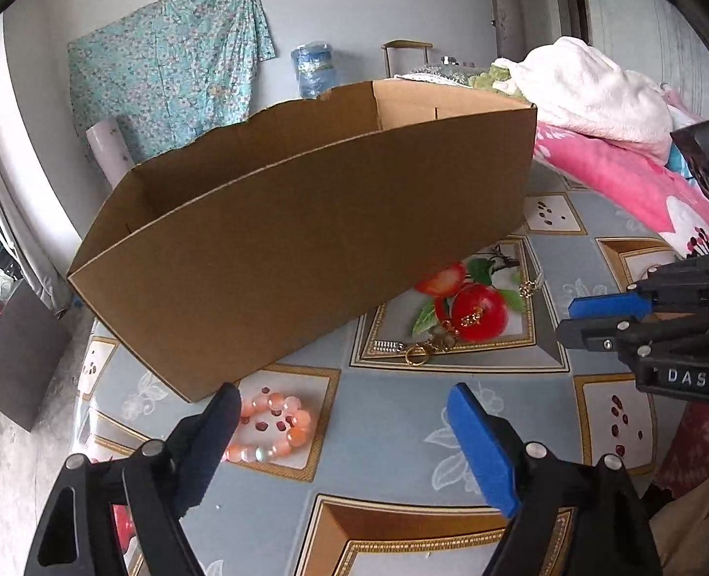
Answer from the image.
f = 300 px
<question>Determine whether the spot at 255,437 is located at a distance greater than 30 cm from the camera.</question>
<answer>no</answer>
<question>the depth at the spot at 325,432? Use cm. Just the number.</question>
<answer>15</answer>
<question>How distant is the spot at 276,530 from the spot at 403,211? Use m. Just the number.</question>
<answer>0.19</answer>
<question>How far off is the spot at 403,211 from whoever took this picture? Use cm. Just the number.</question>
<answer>17</answer>
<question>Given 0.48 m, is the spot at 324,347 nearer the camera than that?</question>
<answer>yes</answer>
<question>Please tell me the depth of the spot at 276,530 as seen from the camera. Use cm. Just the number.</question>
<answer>11</answer>
